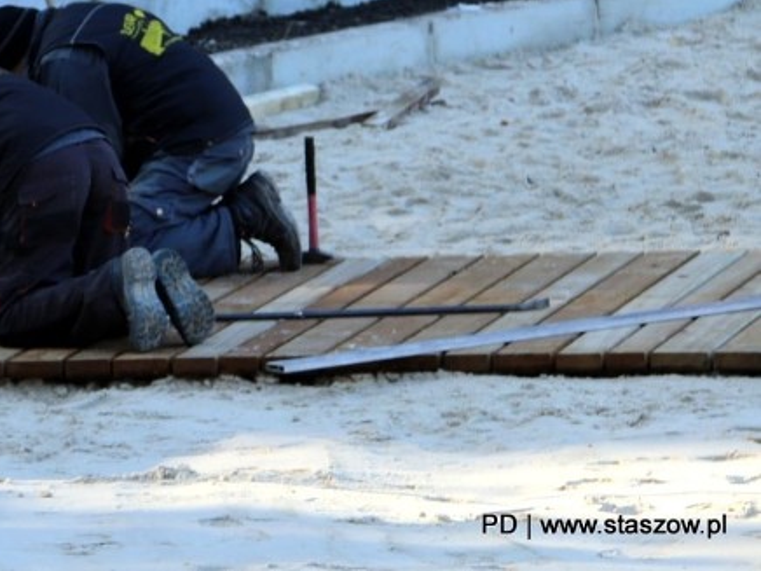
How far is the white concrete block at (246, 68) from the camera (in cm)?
2248.4
